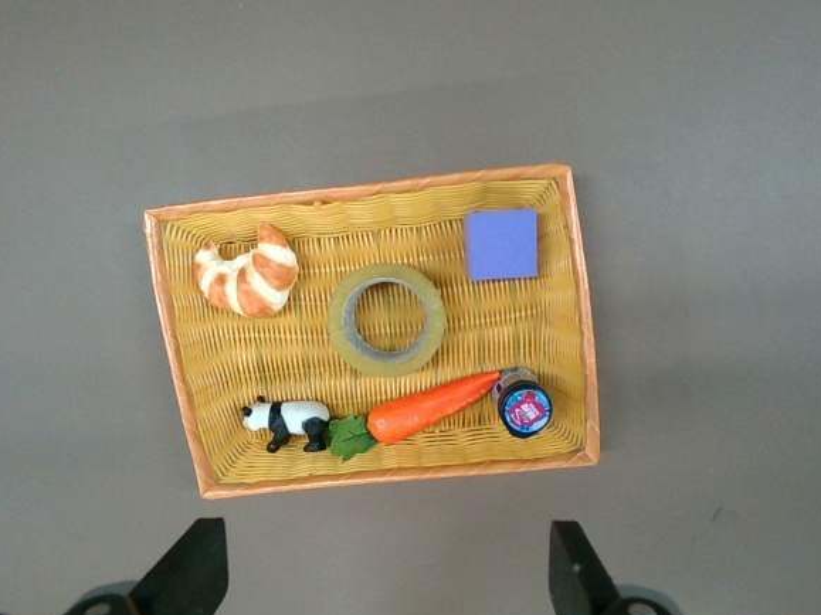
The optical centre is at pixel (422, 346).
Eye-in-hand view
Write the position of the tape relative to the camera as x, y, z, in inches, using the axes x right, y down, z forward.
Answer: (-2.0, 0.6, 21.0)
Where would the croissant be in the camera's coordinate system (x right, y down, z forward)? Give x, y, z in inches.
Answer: (-6.3, -2.3, 20.5)
